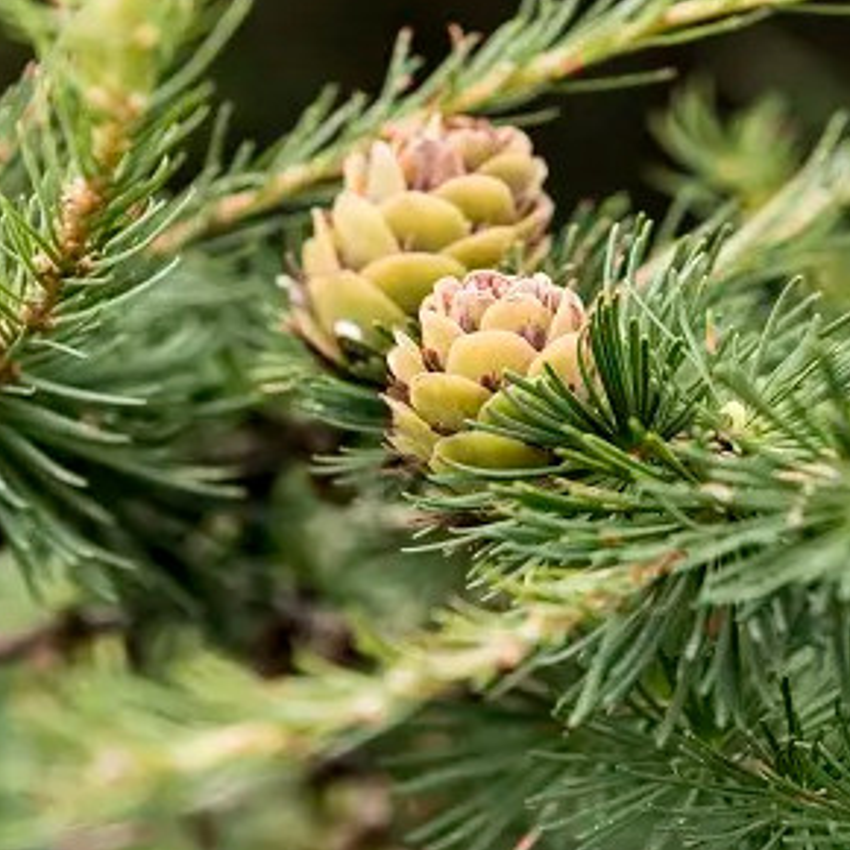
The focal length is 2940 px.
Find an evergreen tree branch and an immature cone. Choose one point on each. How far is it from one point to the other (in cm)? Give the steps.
Evergreen tree branch: at (622, 30), depth ≈ 26.7 cm
Immature cone: at (414, 227), depth ≈ 25.0 cm
Difference across the image ≈ 2.6 cm
Depth difference = 26.7 − 25.0 = 1.7 cm
Total distance = √(difference across the image² + depth difference²) = √(2.6² + 1.7²) = 3.1 cm
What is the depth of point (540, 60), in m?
0.271
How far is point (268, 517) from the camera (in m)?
0.296
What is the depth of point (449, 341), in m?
0.231
